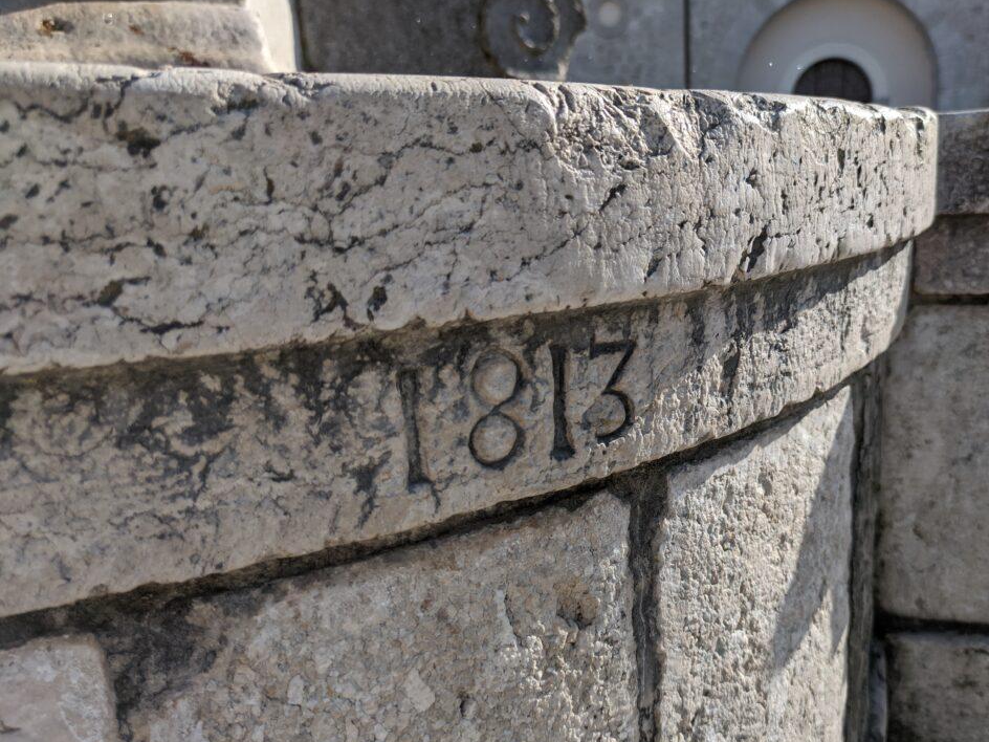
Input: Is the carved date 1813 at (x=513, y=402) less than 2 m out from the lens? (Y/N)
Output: Y
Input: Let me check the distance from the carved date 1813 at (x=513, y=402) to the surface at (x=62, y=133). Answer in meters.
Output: 0.374
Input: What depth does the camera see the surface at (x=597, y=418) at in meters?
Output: 1.007
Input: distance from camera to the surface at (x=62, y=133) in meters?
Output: 0.836
